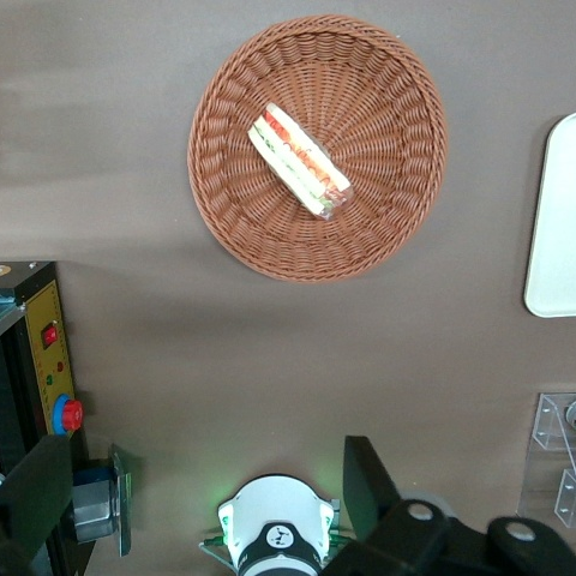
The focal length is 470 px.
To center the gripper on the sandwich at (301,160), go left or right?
Right.
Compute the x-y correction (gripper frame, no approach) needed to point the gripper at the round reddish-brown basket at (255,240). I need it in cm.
Right by 2.6cm, then up by 4.8cm.
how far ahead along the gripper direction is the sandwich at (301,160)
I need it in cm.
Roughly 35.7cm.
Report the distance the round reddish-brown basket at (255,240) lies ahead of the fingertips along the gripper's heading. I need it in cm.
Roughly 44.1cm.
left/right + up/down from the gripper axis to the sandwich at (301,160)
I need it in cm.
Right by 7.4cm, then up by 13.7cm.
